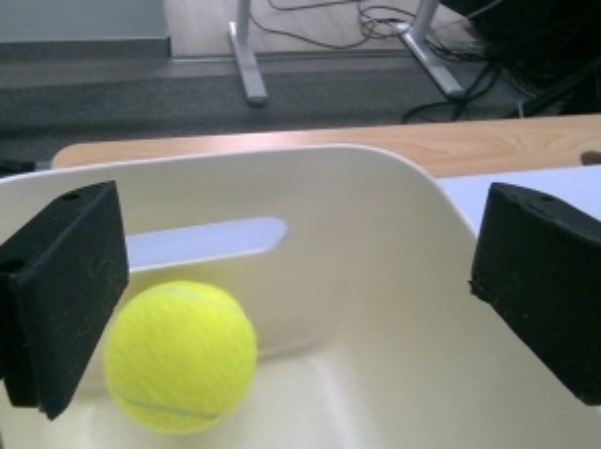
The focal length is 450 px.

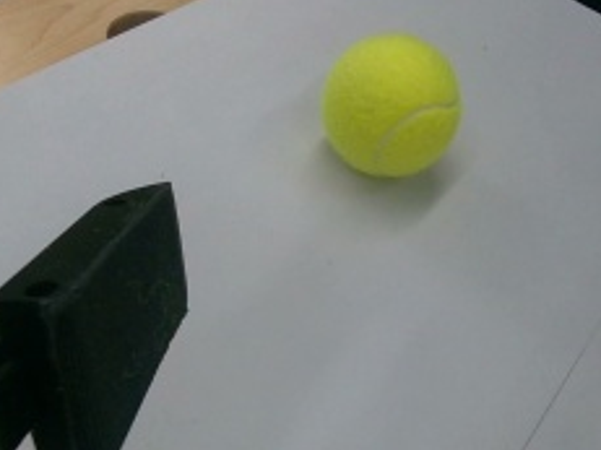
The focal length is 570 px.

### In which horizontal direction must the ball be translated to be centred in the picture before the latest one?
Right

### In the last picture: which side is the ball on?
Right

